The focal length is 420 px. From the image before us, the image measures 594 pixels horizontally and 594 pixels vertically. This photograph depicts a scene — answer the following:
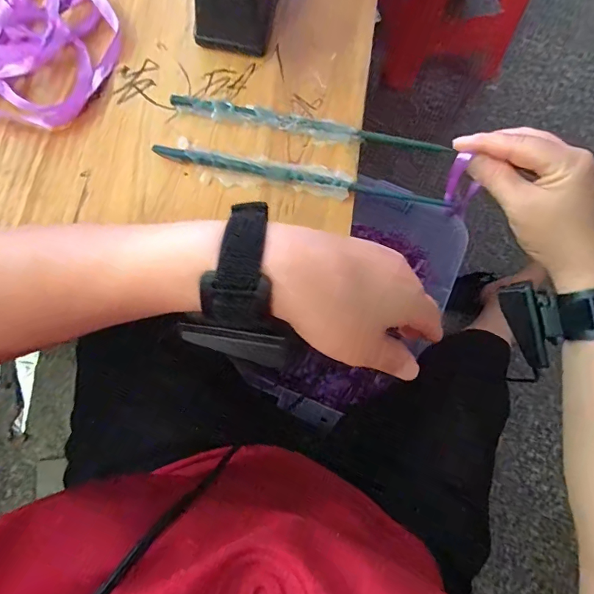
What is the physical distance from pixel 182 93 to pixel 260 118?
68mm

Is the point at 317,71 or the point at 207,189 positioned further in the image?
the point at 317,71

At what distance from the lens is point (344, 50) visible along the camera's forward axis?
36.9 centimetres

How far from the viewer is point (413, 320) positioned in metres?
0.262

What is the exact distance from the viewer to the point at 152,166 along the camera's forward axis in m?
0.323

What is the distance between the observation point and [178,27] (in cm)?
36.3

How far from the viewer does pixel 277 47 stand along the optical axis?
0.363 meters

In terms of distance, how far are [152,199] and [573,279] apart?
1.040ft

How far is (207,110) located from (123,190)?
9.2 cm

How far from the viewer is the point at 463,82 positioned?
48.08 inches

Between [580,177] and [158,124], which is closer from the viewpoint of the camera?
[580,177]

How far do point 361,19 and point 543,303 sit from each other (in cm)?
29.4

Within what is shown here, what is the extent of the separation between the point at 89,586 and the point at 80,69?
0.356 m

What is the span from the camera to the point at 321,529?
0.279 meters

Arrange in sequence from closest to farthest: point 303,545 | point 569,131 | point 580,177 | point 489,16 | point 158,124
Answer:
1. point 303,545
2. point 580,177
3. point 158,124
4. point 489,16
5. point 569,131

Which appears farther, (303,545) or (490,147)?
(490,147)

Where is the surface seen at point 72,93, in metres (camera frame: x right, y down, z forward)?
(-0.179, -0.163, 0.336)

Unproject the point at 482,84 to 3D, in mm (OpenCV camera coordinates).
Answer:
(540, -618, 1222)

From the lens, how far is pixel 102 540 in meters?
0.212

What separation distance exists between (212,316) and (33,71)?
0.909ft

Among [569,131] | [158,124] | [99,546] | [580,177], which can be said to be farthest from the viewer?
[569,131]

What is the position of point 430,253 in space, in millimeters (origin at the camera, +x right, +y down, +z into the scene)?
(283, -92, 887)

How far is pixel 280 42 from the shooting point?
1.196 ft
